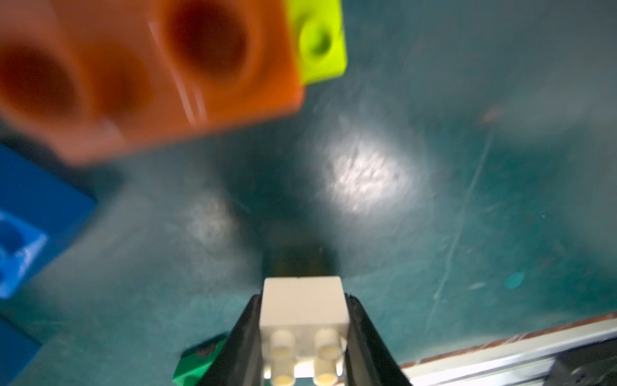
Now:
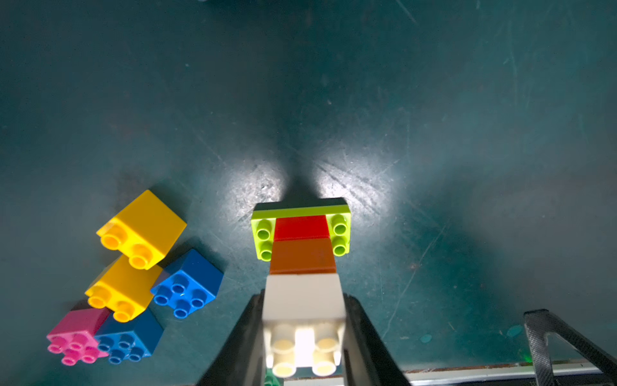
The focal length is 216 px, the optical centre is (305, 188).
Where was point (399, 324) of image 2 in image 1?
[468, 259]
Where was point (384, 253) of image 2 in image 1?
[427, 88]
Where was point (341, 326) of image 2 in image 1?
moved
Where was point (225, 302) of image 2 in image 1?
[127, 271]
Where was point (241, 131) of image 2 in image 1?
out of view
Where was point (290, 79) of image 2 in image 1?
out of view
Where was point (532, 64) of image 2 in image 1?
out of view
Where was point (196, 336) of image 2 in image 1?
[106, 350]
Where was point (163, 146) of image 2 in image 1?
out of view
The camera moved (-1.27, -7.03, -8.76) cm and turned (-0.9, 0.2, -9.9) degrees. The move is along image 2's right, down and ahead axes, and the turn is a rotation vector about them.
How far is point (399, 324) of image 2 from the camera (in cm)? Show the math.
Match in image 1: (468, 259)
Lens distortion: small, but non-square pixels can throw off triangulation
Depth: about 19.4 cm
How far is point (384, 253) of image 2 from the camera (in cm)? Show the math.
Match in image 1: (427, 88)
Lens distortion: small, but non-square pixels can throw off triangulation
Depth: about 15.9 cm
